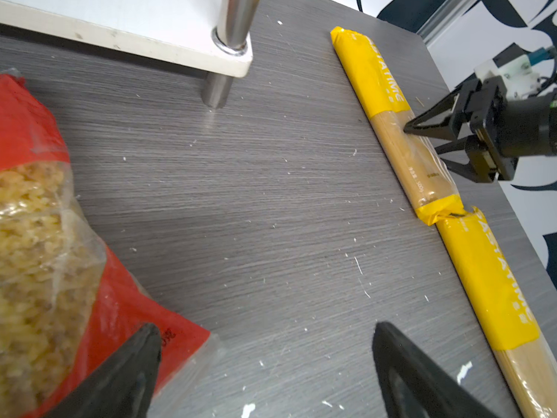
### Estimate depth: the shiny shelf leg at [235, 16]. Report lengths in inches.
Its depth is about 7.0 inches.

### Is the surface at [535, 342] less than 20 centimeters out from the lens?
No

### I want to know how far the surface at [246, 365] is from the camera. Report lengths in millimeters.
It's about 186 millimeters away.

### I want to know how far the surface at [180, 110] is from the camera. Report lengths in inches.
Close to 9.1 inches.

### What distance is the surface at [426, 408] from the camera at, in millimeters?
It's roughly 71 millimeters from the lens.

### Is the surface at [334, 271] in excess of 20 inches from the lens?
No

